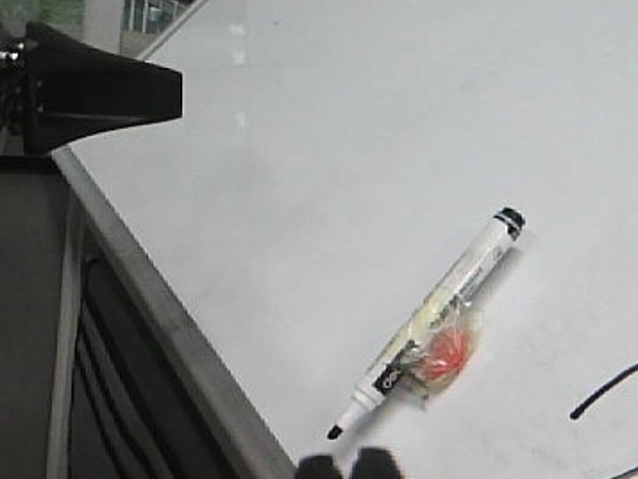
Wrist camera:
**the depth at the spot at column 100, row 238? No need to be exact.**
71 centimetres

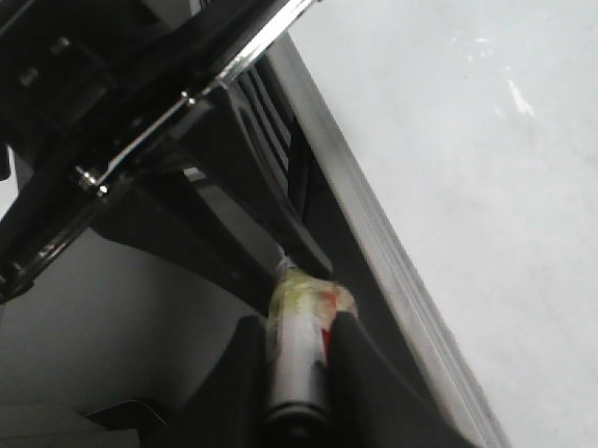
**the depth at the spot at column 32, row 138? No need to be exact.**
15 centimetres

